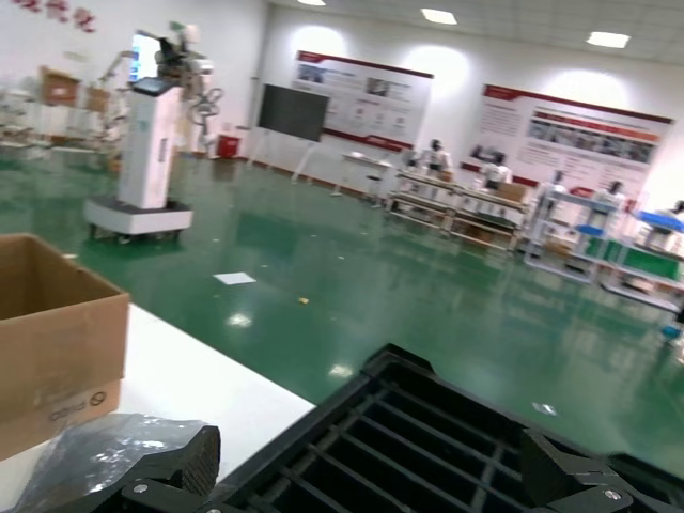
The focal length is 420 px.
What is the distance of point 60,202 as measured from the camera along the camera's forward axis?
12.161 ft

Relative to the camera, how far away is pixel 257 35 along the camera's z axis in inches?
291.73

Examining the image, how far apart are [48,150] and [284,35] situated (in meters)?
4.20

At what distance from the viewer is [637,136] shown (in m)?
5.61

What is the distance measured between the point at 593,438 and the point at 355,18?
22.668ft

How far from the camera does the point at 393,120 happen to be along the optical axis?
687.4cm

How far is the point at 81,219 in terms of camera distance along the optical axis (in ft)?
11.23

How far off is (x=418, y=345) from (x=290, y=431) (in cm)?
242.1

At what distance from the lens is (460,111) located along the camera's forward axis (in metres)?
6.50

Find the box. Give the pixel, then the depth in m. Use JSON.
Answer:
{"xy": [53, 342], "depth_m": 0.441}

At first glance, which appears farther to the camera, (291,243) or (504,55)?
(504,55)

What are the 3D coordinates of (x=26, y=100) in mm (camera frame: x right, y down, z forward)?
(-3829, -1907, 4984)

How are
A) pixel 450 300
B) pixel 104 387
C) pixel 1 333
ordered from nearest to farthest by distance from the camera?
pixel 1 333 < pixel 104 387 < pixel 450 300

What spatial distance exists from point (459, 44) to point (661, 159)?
328.9cm

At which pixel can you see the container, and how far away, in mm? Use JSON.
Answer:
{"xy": [428, 438], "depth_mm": 454}

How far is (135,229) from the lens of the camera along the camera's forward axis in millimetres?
2987

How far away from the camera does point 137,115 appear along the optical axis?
9.813ft

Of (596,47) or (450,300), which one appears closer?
(450,300)

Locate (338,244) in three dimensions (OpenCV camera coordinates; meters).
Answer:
(-0.066, -0.166, 4.617)
